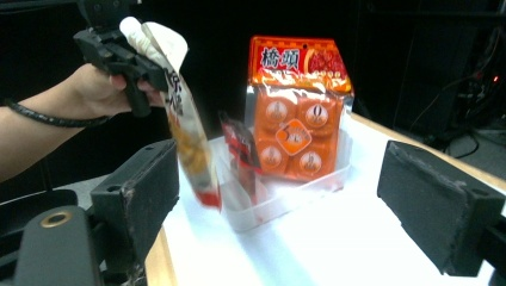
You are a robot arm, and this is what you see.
Query: how wide the orange snack pack near [300, 82] is, in millimeters? Answer in JSON.
Result: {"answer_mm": 162}
Query: Depth to the orange snack pack near [300, 82], please. [millimeters] Answer in JSON.
Result: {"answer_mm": 442}
Query: length the orange snack pack near [300, 82] please
[millimeters] Answer in JSON.
Result: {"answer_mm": 240}
